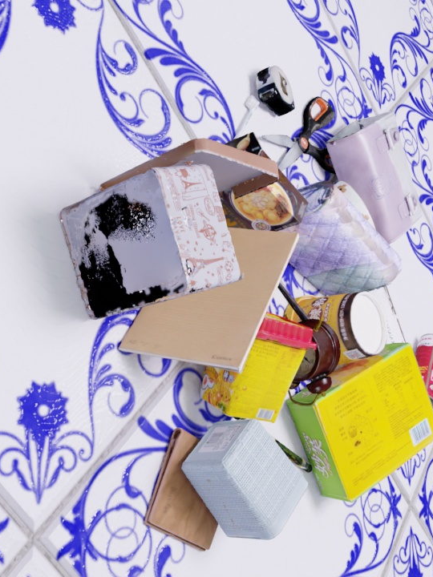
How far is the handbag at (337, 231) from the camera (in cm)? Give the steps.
Opposite edges: (339, 182), (339, 294)
Real size ≈ 16.5 cm
Size in pixels = 294 − 182 = 112 px
Focal length ≈ 740 px
Distance from the camera = focal length × real size ÷ size in pixels = 740 × 16.5 ÷ 112 = 109.0 cm
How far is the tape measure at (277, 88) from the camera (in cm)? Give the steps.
Opposite edges: (276, 65), (276, 115)
Real size ≈ 7.6 cm
Size in pixels = 115 − 65 = 50 px
Distance from the camera = focal length × real size ÷ size in pixels = 740 × 7.6 ÷ 50 = 112.5 cm
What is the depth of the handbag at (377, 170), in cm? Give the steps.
Opposite edges: (357, 120), (392, 242)
Real size ≈ 21.5 cm
Size in pixels = √((392 − 357)² + (242 − 120)²) = 127 px
Distance from the camera = focal length × real size ÷ size in pixels = 740 × 21.5 ÷ 127 = 125.3 cm
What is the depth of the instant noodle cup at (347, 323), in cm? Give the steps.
Opposite edges: (295, 298), (382, 349)
Real size ≈ 14.6 cm
Size in pixels = √((382 − 295)² + (349 − 298)²) = 101 px
Distance from the camera = focal length × real size ÷ size in pixels = 740 × 14.6 ÷ 101 = 107.0 cm
